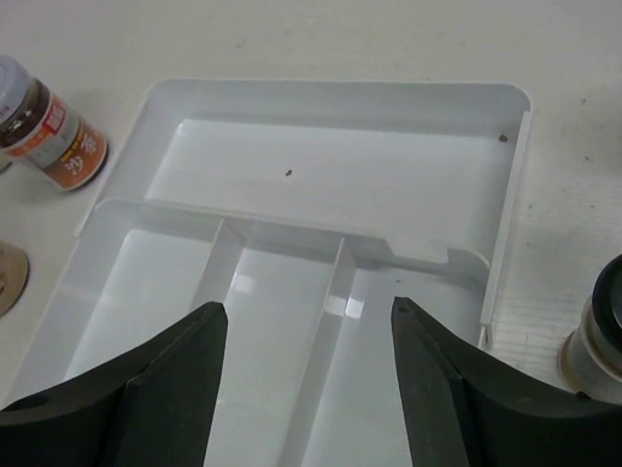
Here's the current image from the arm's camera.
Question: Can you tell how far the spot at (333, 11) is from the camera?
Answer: 39 cm

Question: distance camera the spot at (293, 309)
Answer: 28 cm

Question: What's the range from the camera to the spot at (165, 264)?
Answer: 33 cm

